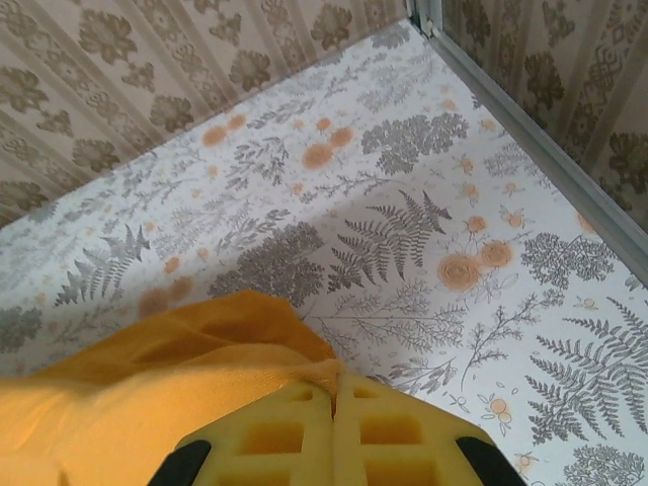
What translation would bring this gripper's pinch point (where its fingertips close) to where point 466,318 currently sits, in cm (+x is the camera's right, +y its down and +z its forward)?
(13.3, 3.7, 28.5)

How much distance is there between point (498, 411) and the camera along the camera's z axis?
337 millimetres

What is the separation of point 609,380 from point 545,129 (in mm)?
305

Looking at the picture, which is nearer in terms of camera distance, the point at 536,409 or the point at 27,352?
the point at 536,409

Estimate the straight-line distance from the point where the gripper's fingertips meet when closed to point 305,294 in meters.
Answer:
0.35

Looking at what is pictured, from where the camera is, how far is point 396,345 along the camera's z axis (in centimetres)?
38.6

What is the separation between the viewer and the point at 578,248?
0.38m

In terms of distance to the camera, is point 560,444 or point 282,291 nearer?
point 560,444

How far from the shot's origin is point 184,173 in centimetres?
57.9

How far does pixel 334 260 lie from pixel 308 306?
0.193 ft

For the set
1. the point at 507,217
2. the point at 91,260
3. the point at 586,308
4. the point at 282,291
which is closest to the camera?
the point at 586,308

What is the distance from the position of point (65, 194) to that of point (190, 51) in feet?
1.03

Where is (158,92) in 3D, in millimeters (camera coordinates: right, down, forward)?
(-250, -223, 583)

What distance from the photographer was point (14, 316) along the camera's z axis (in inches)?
21.55

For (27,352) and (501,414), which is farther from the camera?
(27,352)

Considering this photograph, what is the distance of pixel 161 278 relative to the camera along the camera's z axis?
1.655 feet

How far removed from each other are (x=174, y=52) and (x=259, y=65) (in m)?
0.12

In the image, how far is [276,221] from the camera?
49.4 cm

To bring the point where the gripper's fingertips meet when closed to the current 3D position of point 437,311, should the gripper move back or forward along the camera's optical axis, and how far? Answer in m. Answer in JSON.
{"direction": "forward", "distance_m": 0.296}

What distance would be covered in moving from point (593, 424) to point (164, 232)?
516 mm

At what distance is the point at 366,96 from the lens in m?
0.55

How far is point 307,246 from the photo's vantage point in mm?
464

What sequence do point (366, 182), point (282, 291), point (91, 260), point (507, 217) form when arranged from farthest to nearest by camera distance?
point (91, 260) → point (366, 182) → point (282, 291) → point (507, 217)

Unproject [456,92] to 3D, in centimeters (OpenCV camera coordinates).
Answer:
(16.6, -19.3, 50.5)

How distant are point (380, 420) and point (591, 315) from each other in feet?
1.18

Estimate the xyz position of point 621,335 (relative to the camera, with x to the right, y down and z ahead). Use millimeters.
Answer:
(253, 80, 336)

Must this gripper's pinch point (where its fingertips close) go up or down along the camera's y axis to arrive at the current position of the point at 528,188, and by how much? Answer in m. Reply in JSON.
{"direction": "up", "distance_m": 0.093}
